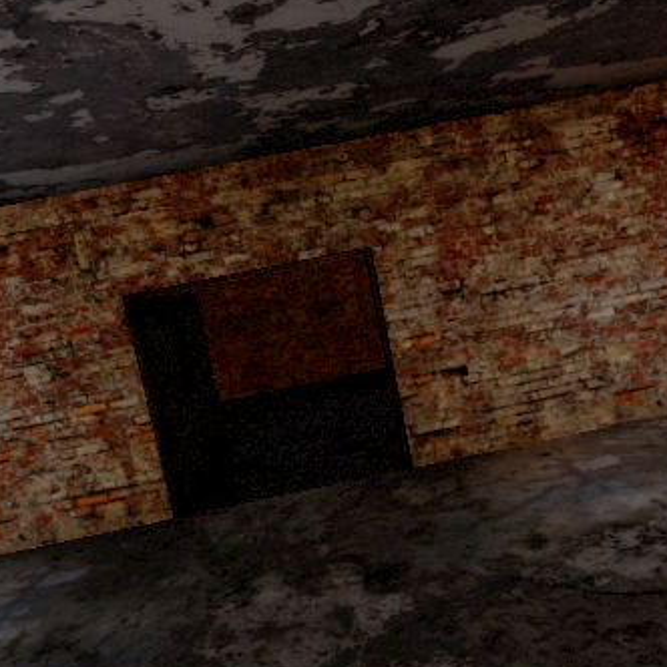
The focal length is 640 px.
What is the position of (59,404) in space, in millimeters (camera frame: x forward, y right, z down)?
(6096, -2601, 693)

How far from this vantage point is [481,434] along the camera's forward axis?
632cm

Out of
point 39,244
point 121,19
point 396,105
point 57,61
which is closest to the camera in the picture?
point 121,19

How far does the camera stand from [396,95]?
506 centimetres

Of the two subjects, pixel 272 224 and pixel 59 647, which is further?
pixel 272 224

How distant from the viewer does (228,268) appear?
6137 millimetres

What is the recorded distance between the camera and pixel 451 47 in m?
4.26

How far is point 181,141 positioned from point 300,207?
4.54 feet

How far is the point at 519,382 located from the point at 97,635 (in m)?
4.33

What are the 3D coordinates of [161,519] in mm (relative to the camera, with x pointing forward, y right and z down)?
(6183, -1673, 1828)

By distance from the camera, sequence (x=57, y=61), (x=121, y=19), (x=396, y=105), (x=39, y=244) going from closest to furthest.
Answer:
(x=121, y=19), (x=57, y=61), (x=396, y=105), (x=39, y=244)

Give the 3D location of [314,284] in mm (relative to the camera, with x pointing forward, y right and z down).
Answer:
(15162, -435, -1109)

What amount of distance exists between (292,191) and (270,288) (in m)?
9.04

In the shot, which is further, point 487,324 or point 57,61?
point 487,324

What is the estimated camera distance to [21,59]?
3.25 metres

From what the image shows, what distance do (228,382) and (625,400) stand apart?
10.3 m

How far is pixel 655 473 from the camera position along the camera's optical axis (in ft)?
15.9

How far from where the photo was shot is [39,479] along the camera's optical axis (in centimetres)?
611

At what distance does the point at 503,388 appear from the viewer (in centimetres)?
632

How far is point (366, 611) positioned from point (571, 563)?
122 centimetres

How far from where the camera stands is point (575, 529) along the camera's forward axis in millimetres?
4102

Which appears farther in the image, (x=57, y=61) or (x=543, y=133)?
(x=543, y=133)

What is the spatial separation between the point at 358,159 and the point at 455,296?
159 cm
